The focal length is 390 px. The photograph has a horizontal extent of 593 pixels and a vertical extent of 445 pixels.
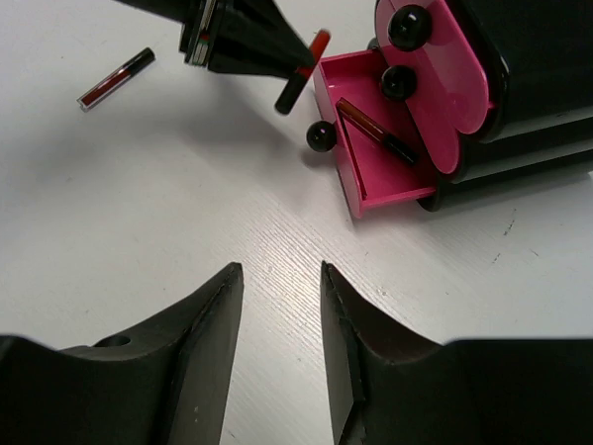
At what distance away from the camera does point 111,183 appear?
0.40 metres

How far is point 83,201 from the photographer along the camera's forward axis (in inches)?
15.59

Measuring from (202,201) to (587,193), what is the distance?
394mm

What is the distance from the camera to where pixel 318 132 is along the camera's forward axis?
0.37 meters

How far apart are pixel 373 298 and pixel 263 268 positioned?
106 millimetres

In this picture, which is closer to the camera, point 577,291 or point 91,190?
point 577,291

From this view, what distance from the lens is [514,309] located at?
350 millimetres

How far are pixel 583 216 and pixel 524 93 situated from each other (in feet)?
0.74

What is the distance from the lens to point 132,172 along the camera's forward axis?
40.8 centimetres

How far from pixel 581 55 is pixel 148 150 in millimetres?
381

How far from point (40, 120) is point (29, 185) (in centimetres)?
8.3

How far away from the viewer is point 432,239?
0.38 metres

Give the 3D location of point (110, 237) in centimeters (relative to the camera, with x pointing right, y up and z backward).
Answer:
(-18.3, -1.5, -38.0)

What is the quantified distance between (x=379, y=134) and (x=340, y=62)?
90mm

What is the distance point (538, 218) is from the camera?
38.4 centimetres

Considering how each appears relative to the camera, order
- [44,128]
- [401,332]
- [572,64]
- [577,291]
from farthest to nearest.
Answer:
[44,128], [577,291], [572,64], [401,332]

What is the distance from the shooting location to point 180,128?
1.404 ft

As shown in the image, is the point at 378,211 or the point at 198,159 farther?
the point at 198,159

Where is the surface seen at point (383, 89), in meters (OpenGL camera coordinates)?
(0.074, 0.114, -0.332)

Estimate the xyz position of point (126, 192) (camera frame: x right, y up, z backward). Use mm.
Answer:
(-176, 31, -399)

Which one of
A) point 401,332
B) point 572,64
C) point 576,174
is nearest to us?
point 401,332

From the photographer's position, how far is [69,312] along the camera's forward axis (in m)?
0.35

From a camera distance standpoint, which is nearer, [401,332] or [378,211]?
[401,332]
